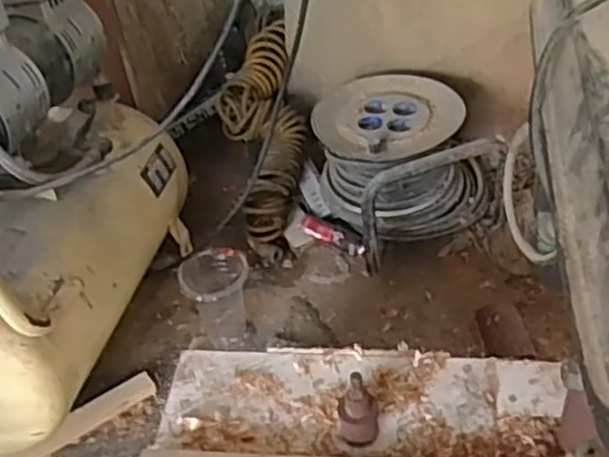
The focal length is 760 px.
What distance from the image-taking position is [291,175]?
1.183 meters

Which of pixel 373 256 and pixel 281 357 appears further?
pixel 373 256

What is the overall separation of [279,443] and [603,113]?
1.401 feet

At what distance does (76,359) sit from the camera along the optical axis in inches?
33.25

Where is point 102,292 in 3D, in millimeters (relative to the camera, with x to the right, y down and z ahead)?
(-235, 75, 896)

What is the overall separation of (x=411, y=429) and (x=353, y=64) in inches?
29.54

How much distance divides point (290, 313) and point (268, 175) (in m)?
0.225

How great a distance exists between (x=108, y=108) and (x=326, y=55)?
0.387m

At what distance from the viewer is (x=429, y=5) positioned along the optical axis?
1185mm

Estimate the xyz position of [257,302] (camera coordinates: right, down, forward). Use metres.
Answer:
(-0.067, 0.106, 1.093)

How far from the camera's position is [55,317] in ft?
2.638

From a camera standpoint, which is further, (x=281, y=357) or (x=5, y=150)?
(x=5, y=150)

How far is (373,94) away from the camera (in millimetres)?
1152

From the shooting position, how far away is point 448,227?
3.658ft

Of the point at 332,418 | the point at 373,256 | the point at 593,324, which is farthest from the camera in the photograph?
the point at 373,256

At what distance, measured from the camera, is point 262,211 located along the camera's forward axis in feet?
3.842

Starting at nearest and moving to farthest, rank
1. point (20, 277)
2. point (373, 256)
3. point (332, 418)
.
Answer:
point (332, 418)
point (20, 277)
point (373, 256)

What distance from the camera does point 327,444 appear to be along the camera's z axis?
0.654 m

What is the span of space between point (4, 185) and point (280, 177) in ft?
1.370

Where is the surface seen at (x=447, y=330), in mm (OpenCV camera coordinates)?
(194, 138, 1023)

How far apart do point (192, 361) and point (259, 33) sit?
2.382ft

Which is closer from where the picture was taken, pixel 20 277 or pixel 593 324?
pixel 593 324

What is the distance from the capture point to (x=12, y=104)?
32.68 inches
